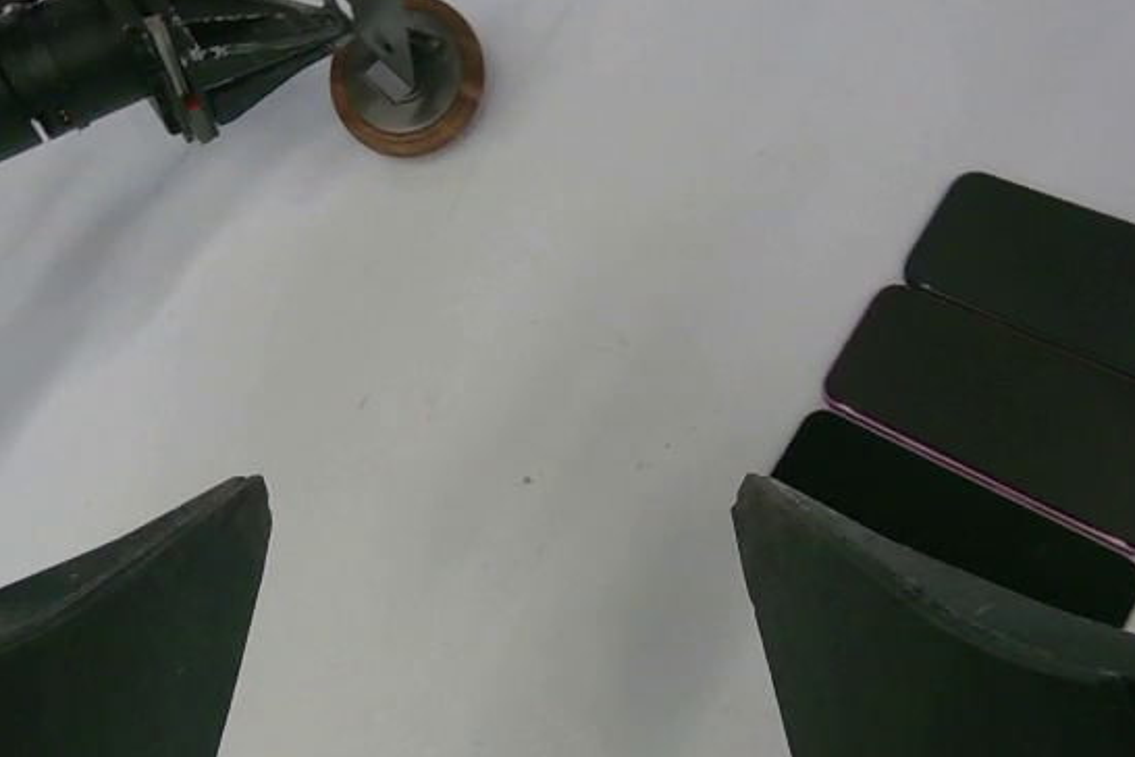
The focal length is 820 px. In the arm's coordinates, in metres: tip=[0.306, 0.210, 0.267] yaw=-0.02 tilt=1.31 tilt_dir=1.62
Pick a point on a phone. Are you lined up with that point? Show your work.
Phone: at (1052, 429)
Where the gripper would land if it went straight down: (643, 646)
Offset right in the image: about 0.181 m
Offset up in the image: about 0.081 m
Image right, in the arm's axes = (cos(yaw), sin(yaw)) = (cos(-0.02), sin(-0.02)) = (1.000, -0.020)
Image up, in the arm's axes = (-sin(yaw), cos(yaw)) = (0.020, 1.000)
Move = offset right * image right + offset up * image up = 0.181 * (1.000, -0.020) + 0.081 * (0.020, 1.000) = (0.183, 0.077) m
Goal = tip + move = (0.306, 0.210) + (0.183, 0.077) = (0.489, 0.287) m
Length of the move = sqrt(0.183^2 + 0.077^2) = 0.199 m
Lined up (within 0.02 m)? 0.199 >= 0.02, so no
